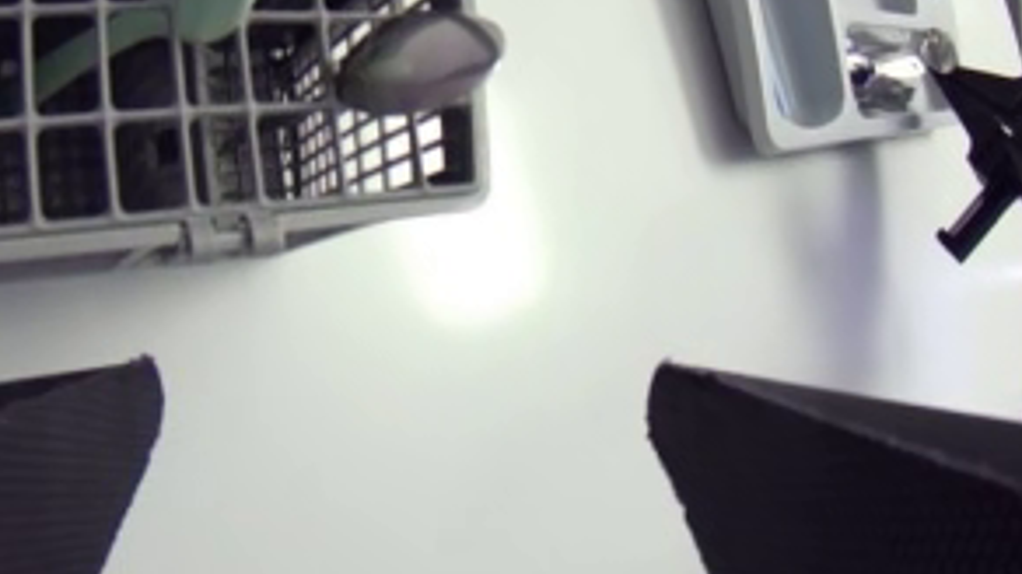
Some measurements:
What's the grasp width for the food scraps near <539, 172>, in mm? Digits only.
Not found
